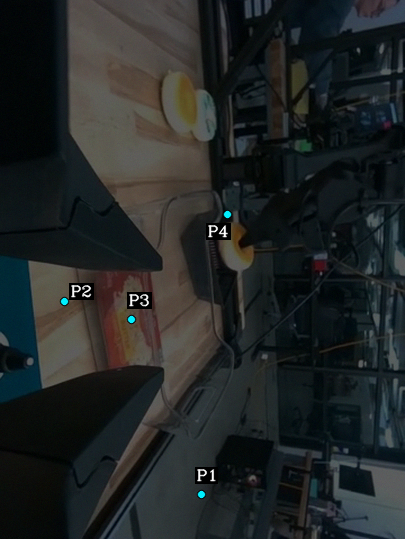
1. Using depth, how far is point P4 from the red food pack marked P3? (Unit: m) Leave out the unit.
0.44
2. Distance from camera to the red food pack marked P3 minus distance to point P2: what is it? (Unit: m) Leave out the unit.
0.06
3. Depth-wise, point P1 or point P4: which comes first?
point P4
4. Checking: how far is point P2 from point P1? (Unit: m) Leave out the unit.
3.13
